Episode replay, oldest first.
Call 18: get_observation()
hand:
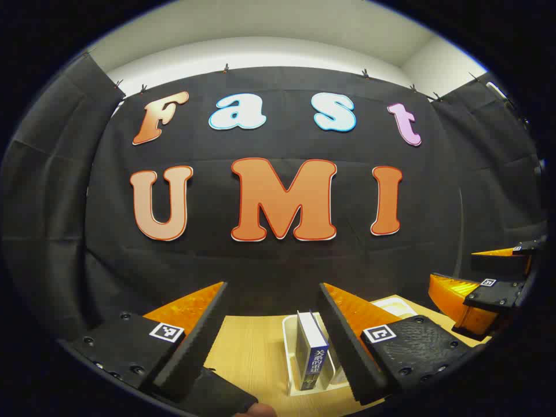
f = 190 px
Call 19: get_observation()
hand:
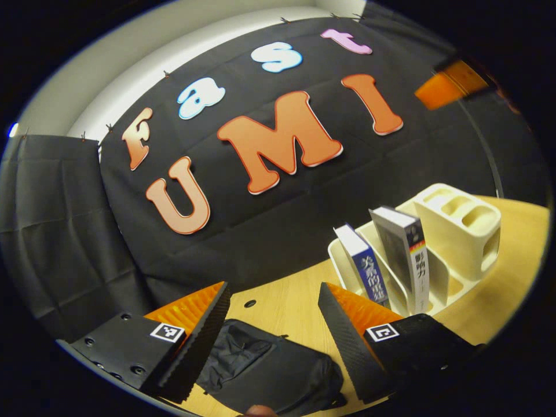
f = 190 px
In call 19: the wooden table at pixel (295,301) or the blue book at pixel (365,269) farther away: wooden table
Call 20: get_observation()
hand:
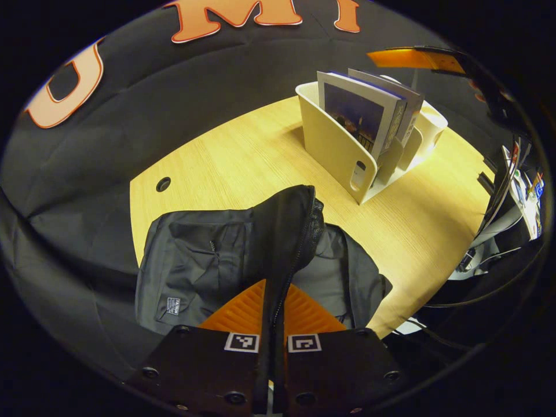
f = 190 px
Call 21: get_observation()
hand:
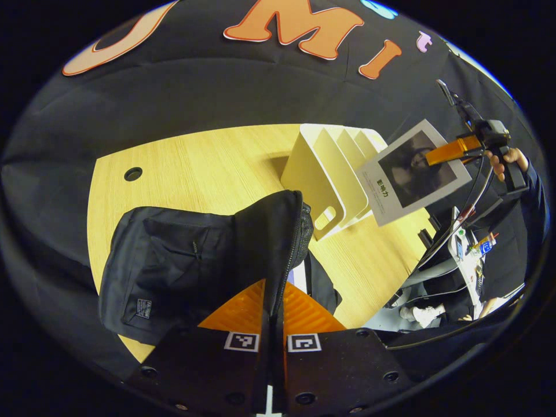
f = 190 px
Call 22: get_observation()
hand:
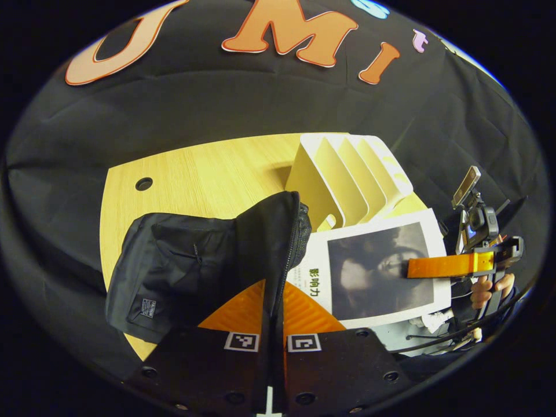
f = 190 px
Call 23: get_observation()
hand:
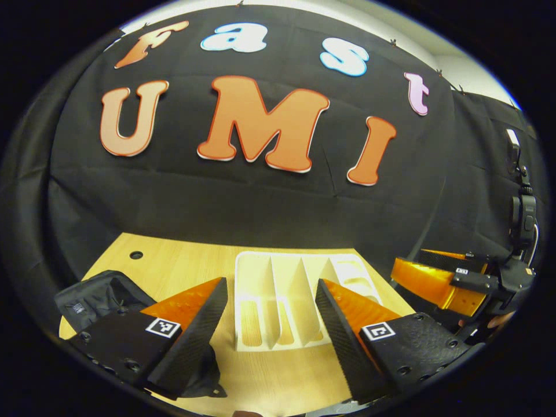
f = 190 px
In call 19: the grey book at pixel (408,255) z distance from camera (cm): 22.8
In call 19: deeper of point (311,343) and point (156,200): point (156,200)
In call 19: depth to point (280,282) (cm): 70.5
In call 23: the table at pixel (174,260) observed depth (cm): 51.8
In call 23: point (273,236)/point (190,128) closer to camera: point (190,128)
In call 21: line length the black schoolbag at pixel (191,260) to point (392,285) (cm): 52.9
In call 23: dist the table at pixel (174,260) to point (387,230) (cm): 82.2
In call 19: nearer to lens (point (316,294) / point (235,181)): point (316,294)
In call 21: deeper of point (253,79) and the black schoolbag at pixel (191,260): point (253,79)
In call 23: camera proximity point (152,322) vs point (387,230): point (152,322)
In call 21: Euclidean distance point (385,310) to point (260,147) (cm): 171.2
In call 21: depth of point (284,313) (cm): 9.0
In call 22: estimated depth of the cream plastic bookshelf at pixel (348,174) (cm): 37.8
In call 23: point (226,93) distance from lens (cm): 37.6
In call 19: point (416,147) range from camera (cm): 49.9
